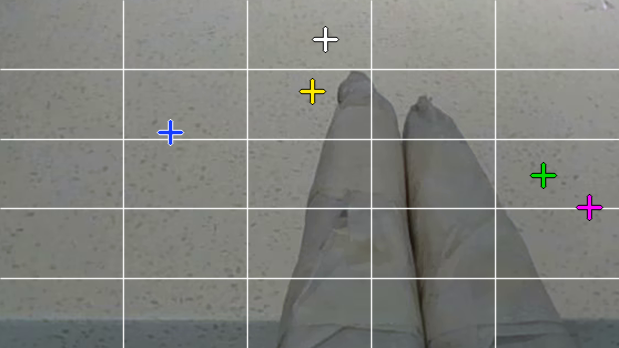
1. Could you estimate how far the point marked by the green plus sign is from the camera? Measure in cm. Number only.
40.4
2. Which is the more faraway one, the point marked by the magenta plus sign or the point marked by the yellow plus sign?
point marked by the yellow plus sign
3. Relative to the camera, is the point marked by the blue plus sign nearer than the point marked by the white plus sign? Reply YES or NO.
YES
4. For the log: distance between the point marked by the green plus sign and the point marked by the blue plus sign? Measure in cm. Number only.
21.9
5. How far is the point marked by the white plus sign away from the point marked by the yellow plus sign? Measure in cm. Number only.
6.4
